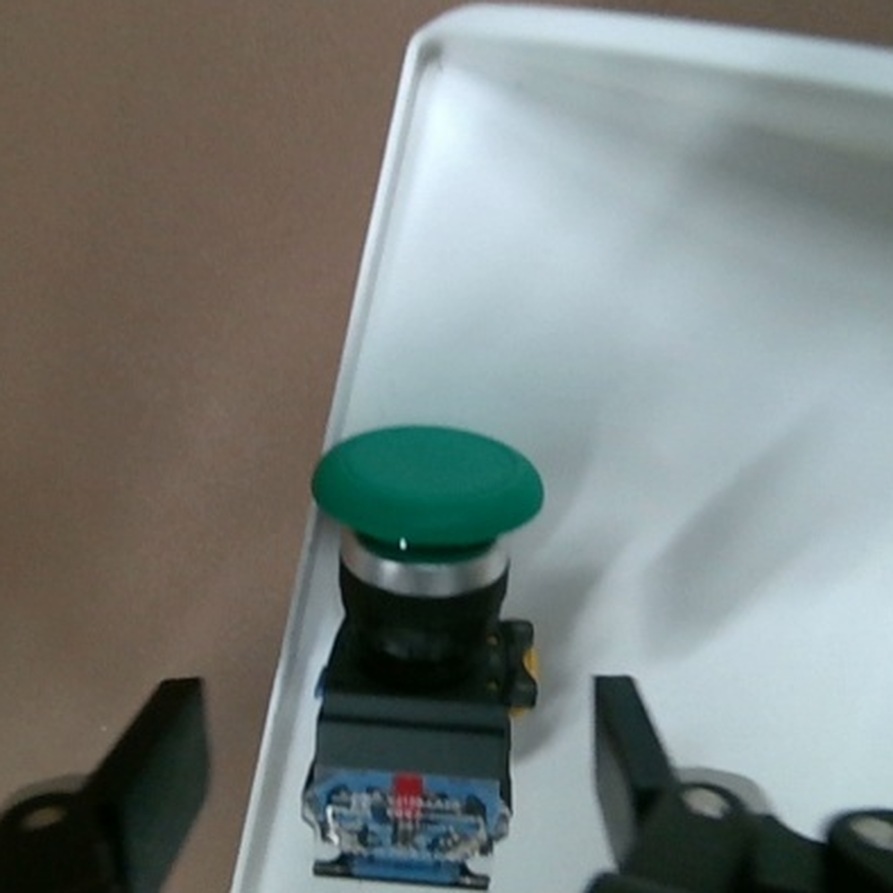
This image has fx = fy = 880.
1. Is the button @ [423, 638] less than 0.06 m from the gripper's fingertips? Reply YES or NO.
YES
